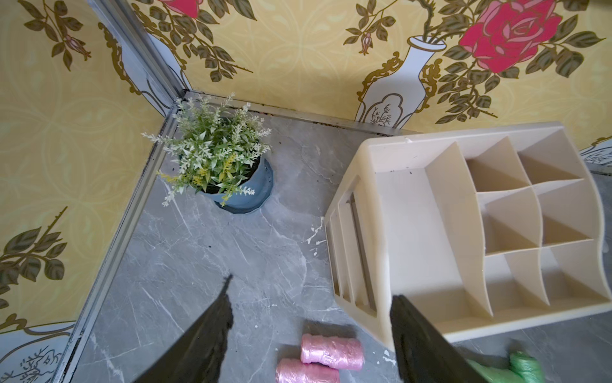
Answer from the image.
Q1. To back off from the pink roll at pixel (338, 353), should the gripper slide right or left?
A) left
B) right
A1. A

Q2. The potted plant is the destination. Which way should the pink roll be pushed: left or right?
A) right
B) left
A2. B

Q3. To get the pink roll onto the potted plant, is the required image direction down or up?
A) down
B) up
A3. B

Q4. Would the gripper's fingertips be short of the pink roll after a 9 cm push forward?
A) No
B) Yes
A4. B

